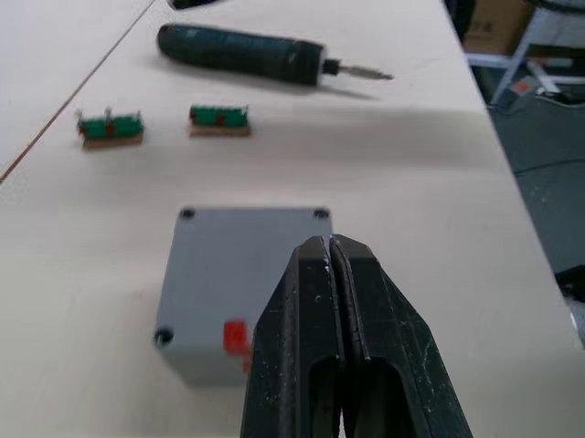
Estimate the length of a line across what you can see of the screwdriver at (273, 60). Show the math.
Actual size ≈ 3.5 cm
Endpoints: (271, 77), (278, 38)
Apparent size = √((278 − 271)² + (77 − 38)²) = 40 px
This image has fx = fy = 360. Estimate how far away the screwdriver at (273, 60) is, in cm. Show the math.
Depth = focal length × actual size / apparent size = 360 × 3.5 / 40 = 31.5 cm
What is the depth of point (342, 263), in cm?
7.6
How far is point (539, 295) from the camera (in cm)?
22.0
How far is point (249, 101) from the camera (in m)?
0.328
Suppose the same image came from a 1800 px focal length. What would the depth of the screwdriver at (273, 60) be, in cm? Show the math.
Depth = focal length × actual size / apparent size = 1800 × 3.5 / 40 = 157.5 cm
